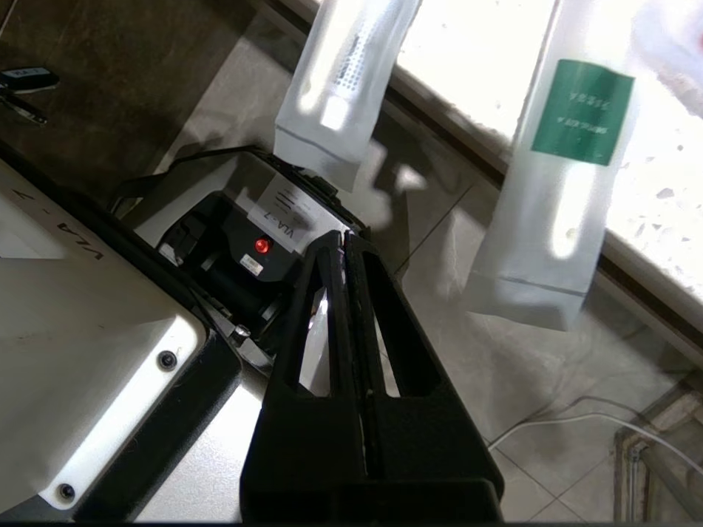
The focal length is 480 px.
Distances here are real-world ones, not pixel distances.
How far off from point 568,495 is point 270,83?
112.1 centimetres

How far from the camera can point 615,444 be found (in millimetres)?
1064

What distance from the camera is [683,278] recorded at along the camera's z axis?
177 millimetres

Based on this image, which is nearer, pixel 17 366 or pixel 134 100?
pixel 17 366

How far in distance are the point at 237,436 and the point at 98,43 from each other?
678mm

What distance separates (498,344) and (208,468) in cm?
90.3

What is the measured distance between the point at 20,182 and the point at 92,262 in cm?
8.0

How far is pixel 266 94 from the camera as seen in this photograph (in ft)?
3.386

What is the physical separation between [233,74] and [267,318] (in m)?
0.548

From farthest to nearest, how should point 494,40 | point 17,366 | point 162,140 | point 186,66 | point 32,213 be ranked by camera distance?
point 162,140 > point 186,66 > point 32,213 > point 494,40 > point 17,366

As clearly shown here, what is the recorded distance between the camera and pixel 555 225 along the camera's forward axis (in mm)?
170

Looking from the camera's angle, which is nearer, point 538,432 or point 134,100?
point 134,100

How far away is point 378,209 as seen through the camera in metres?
1.046

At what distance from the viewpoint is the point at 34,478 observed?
0.747 feet

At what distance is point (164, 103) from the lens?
3.072 feet

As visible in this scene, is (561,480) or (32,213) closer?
(32,213)

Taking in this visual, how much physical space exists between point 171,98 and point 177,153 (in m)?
0.158

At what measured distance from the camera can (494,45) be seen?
0.557ft

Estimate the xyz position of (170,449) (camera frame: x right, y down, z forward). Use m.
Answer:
(-0.099, 0.102, 0.253)

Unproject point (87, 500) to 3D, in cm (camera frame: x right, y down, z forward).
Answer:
(-15.1, 13.6, 25.8)

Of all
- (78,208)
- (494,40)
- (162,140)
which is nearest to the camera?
(494,40)

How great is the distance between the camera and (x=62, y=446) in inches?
9.17

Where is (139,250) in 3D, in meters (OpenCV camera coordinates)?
(-0.139, -0.008, 0.301)
